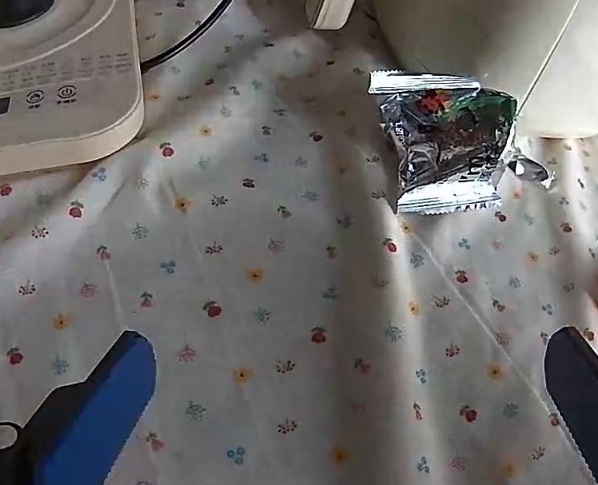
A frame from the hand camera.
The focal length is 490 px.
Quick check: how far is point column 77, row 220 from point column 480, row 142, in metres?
0.21 metres
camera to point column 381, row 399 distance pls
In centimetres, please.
19 centimetres
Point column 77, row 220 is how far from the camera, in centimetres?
21 centimetres
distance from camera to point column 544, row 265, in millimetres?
256 millimetres
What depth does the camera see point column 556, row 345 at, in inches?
4 inches
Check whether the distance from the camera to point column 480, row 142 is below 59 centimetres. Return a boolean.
True
